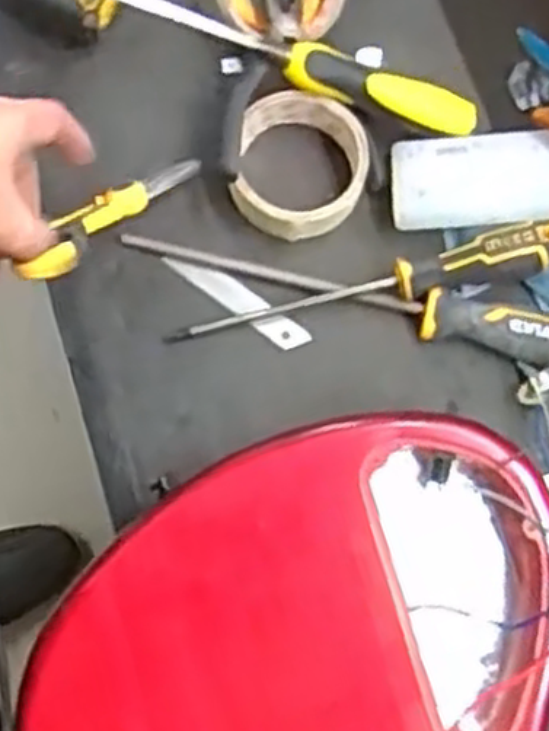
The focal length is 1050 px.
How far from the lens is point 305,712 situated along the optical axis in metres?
0.571

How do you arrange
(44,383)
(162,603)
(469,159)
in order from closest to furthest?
(162,603) → (469,159) → (44,383)

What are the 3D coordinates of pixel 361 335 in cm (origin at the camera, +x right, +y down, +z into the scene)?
(5.6, -2.0, 67.2)

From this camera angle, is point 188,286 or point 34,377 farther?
point 34,377

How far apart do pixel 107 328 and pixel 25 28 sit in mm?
213

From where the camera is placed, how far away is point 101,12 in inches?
26.19

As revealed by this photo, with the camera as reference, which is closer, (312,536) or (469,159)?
(312,536)

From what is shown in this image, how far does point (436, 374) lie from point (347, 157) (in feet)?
0.508

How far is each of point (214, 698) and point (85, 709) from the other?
6.7 cm

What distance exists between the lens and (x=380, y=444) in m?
0.601

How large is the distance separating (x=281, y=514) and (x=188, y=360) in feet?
0.441

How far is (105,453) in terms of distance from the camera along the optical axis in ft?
2.155

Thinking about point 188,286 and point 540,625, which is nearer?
point 540,625

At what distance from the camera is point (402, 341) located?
67.1 centimetres

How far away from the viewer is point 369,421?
607mm

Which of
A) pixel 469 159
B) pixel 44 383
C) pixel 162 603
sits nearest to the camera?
pixel 162 603

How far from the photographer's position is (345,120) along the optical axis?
0.669 meters

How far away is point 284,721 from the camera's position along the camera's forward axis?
570 millimetres

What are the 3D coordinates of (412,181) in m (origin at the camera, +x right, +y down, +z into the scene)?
(0.089, -0.118, 0.665)

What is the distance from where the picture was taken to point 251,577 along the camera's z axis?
572 millimetres

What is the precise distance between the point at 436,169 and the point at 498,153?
41 mm

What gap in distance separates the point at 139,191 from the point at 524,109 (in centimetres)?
27.1

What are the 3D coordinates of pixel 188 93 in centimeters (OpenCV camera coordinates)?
(-5.8, -18.3, 69.9)
